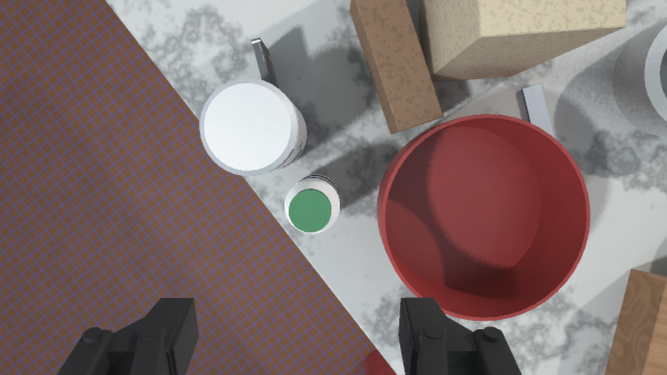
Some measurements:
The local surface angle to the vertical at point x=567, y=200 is 1 degree.
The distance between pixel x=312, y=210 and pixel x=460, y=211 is 170 millimetres.
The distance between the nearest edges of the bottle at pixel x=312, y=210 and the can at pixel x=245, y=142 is 17 millimetres.
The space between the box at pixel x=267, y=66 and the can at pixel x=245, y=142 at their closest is 4 millimetres.
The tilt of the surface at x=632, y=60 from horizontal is 90 degrees.
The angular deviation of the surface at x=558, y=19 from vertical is 90 degrees.
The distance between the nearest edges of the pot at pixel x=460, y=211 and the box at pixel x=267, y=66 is 117 millimetres.
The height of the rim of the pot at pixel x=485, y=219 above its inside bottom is 79 millimetres.
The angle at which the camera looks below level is 86 degrees.
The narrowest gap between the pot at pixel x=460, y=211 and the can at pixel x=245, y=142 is 73 millimetres.
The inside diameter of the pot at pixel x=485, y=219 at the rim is 152 millimetres.
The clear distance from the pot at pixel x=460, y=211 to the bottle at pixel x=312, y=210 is 32 millimetres.
